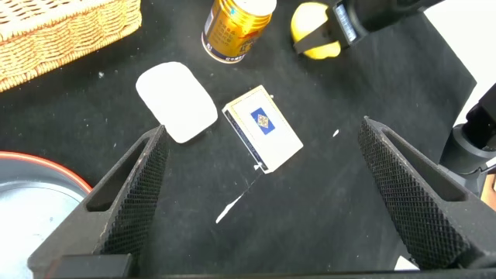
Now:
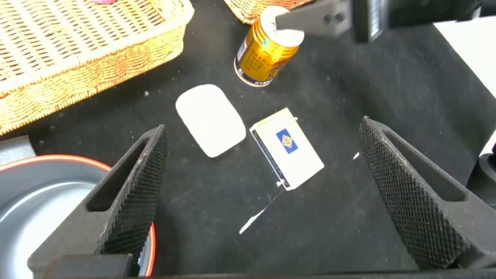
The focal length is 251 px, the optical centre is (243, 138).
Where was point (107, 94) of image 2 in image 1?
[51, 77]
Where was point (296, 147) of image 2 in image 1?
[273, 127]
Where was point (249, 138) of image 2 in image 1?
[221, 120]
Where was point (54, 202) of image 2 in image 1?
out of view
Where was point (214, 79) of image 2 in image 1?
[179, 56]
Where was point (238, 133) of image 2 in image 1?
[209, 115]
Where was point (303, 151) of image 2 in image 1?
[280, 131]
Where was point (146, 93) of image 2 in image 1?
[101, 74]
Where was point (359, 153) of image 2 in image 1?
[339, 131]
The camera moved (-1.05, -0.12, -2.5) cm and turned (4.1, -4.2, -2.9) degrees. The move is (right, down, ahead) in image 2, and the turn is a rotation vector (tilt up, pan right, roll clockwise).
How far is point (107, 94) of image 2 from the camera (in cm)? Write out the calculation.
Same point in image 1: (51, 77)
Lens distortion: small
Without the rotation = (51, 77) rotated by (-4.1, 4.2, 2.9) degrees = (84, 90)
Disparity in x = 84 - 107 = -23 px
Pixels from centre = 84 - 243 = -159 px
Depth = (focal length * move right - pixels from centre * move ahead) / disparity = (251 * (-1.05) - (-159) * (-2.5)) / (-23) = (-263.55 - 397.5) / (-23) = -661.05 / (-23) = 28.7 cm
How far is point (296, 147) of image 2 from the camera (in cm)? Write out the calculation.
Same point in image 1: (273, 127)
Lens distortion: small
Without the rotation = (273, 127) rotated by (-4.1, 4.2, 2.9) degrees = (292, 147)
Disparity in x = 292 - 296 = -4 px, too small to triangulate
Estimated depth ≈ 33.1 cm
